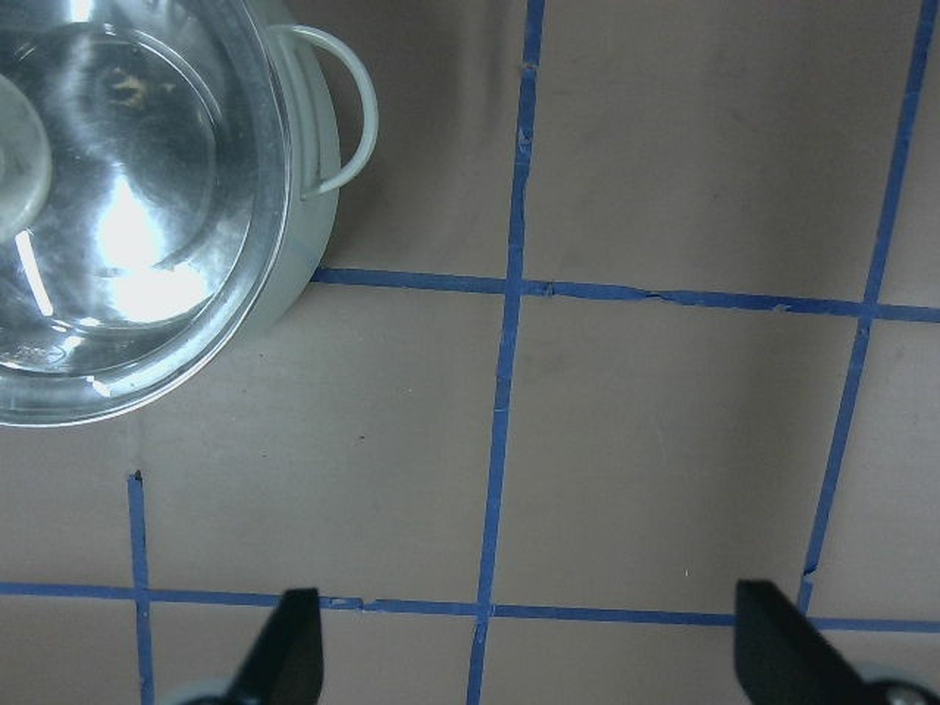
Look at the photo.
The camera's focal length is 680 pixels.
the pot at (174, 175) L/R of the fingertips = left
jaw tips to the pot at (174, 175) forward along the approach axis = 0.224 metres
